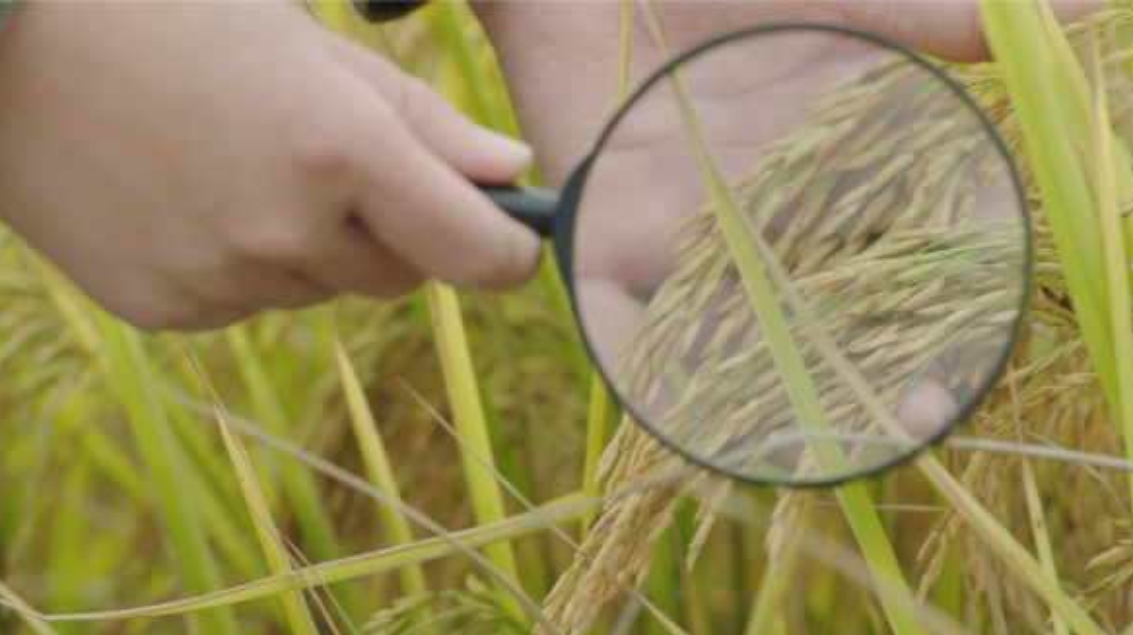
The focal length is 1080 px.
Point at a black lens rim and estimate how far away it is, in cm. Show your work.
Pixel: (653, 80)
Opposite edges: (560, 200), (1030, 294)
Size in the image = sqrt((1030 - 560)^2 + (294 - 200)^2) = 479 px
Real size: about 9.1 cm
Depth = focal length * real size / size in the image = 1080 * 9.1 / 479 = 20.5 cm
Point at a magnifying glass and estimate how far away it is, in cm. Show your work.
Pixel: (826, 233)
Opposite edges: (492, 199), (1029, 268)
Size in the image = sqrt((1029 - 492)^2 + (268 - 199)^2) = 541 px
Real size: about 10.2 cm
Depth = focal length * real size / size in the image = 1080 * 10.2 / 541 = 20.4 cm
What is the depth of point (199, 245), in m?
0.195
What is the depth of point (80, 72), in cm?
17.7
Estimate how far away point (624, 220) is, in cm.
21.9
